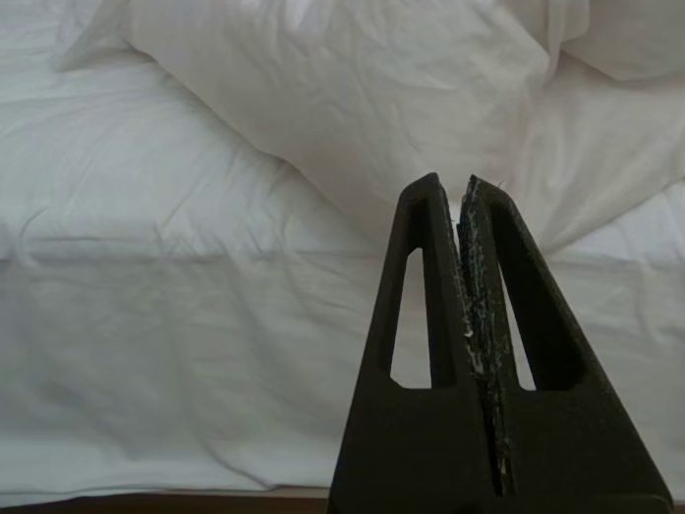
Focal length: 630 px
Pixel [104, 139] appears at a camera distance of 50.8 centimeters.
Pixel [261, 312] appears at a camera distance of 45.6 centimeters.
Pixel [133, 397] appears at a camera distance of 51.8 centimeters.
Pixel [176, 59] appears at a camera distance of 50.6 centimeters.
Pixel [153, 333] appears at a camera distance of 48.5 centimeters.
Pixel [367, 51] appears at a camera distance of 30.1 centimeters.
